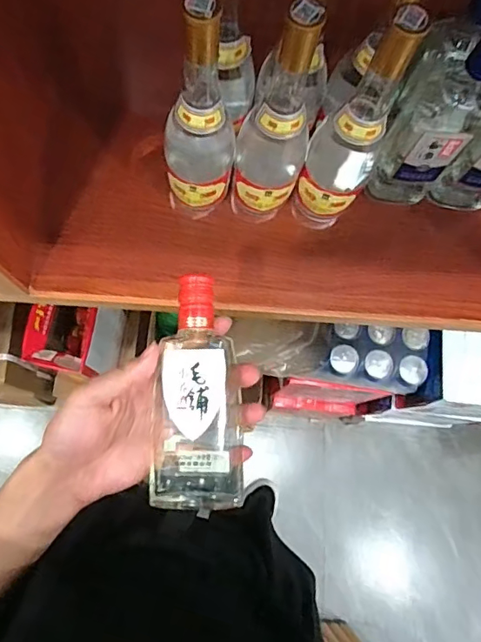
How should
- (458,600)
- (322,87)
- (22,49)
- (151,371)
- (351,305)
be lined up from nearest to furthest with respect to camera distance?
(151,371), (22,49), (322,87), (351,305), (458,600)

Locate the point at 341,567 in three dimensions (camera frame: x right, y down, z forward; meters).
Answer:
(0.293, 0.721, 1.516)

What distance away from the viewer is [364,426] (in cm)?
159.7

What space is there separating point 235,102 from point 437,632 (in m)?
1.578

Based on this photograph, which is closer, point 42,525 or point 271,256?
point 42,525

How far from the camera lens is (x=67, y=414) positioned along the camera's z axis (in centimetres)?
34.5

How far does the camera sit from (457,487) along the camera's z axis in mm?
1570

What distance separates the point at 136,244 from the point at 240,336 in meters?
0.461

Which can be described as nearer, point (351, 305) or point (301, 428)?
point (351, 305)

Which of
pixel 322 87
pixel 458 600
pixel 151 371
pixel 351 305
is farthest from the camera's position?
pixel 458 600

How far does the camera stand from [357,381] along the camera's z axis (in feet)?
3.281

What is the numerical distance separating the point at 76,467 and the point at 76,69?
0.421 meters

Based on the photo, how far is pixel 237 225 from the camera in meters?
0.604

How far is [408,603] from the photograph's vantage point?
1.500 m

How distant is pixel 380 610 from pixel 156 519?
1.301 m

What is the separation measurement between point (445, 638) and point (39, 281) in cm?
154.7

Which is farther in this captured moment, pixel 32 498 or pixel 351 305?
pixel 351 305

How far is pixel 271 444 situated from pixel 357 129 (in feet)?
4.040

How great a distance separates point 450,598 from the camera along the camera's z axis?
59.56 inches

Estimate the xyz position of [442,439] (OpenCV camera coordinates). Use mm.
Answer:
(611, 360, 1583)

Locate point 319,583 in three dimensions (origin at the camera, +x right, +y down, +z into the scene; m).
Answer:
(0.228, 0.763, 1.506)

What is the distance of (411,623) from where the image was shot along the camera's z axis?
58.65 inches

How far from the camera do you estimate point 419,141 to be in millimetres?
504
